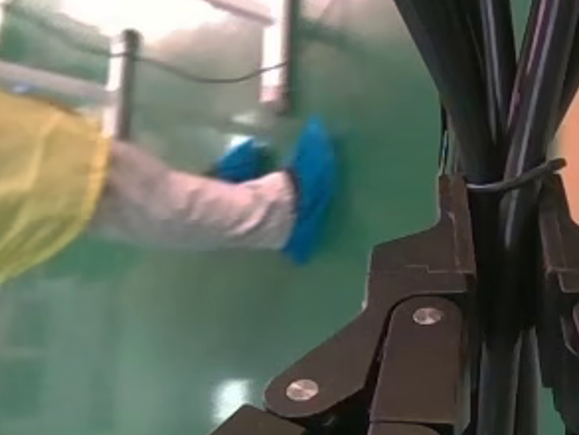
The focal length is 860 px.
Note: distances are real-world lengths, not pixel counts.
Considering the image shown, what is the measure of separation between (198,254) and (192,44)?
1.873 ft

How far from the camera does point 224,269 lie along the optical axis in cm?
214.0

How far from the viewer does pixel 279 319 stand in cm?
193.8

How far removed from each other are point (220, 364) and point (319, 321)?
0.370 meters

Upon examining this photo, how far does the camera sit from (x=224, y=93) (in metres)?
2.216

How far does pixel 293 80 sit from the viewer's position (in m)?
2.007

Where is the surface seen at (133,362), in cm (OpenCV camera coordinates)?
(-40.2, 38.7, 242.1)

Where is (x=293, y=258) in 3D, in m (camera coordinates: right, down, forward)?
(0.016, 0.087, 1.889)

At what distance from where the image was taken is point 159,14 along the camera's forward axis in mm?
2538

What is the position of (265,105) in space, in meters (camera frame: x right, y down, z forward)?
(-0.047, -0.266, 2.078)

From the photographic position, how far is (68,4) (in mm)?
3043

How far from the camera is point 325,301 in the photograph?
5.978 feet

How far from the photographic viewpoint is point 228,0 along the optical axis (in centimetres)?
198.2

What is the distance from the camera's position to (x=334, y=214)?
1.830 m
